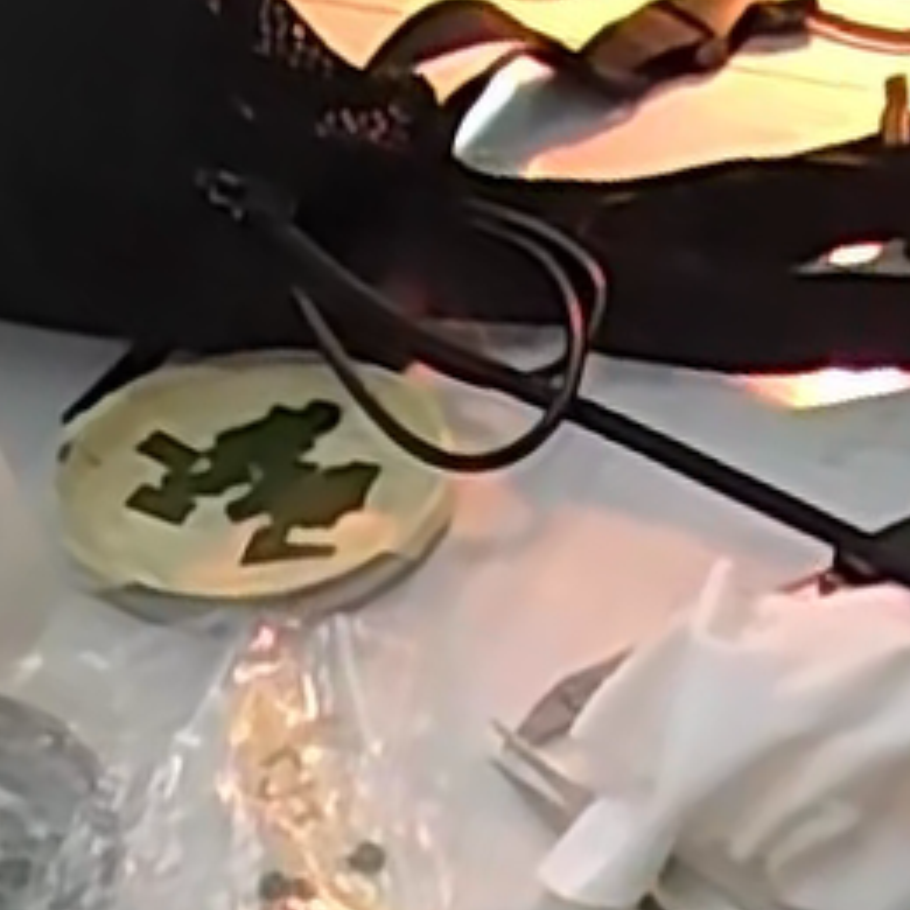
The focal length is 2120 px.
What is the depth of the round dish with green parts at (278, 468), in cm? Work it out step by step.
Edges: (53, 488), (453, 488)
Actual span ≈ 8.1 cm
Span in pixels = 453 - 53 = 400 px
Depth = focal length × actual span / span in pixels = 2120 × 8.1 / 400 = 42.9 cm
